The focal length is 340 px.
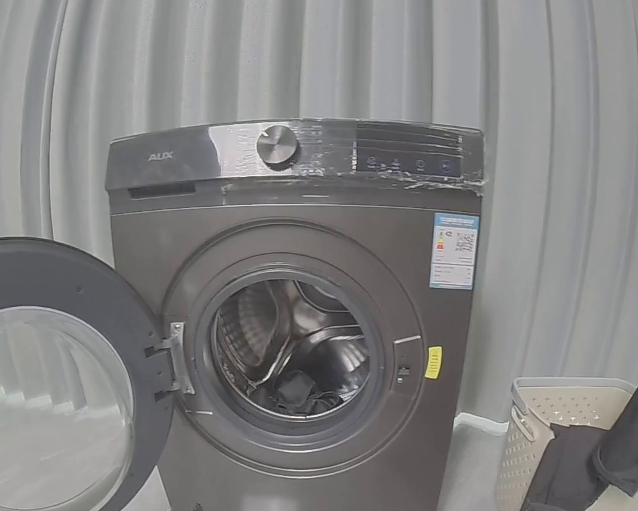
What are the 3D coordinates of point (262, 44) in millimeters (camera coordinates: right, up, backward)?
(-176, 643, -981)

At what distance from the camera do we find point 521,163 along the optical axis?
38.72 inches

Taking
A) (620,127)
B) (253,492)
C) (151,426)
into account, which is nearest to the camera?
(151,426)

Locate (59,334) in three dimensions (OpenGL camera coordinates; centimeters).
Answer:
(-35.4, -8.7, -39.1)

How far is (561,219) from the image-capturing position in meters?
0.987

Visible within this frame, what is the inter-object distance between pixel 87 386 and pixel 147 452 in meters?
0.158

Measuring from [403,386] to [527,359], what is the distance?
82.9 cm

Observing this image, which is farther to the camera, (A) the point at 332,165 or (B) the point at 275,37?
(B) the point at 275,37

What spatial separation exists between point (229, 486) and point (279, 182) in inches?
22.64

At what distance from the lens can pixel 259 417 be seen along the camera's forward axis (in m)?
0.604

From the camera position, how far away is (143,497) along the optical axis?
2.306 feet

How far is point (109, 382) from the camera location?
0.437m

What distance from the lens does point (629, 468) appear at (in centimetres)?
33.8

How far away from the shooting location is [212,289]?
21.06 inches

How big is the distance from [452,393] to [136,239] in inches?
22.86

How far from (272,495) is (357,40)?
121.9cm

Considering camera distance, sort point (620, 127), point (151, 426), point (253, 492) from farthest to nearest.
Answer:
1. point (620, 127)
2. point (253, 492)
3. point (151, 426)

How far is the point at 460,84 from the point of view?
3.176 ft

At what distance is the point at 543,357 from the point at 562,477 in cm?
69.7

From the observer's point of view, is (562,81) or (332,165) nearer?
(332,165)

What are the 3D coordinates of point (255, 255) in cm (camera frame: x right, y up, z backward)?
(-9.8, 0.2, -52.5)

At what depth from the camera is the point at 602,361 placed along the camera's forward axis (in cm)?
96.7

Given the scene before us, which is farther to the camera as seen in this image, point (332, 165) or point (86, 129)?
point (86, 129)
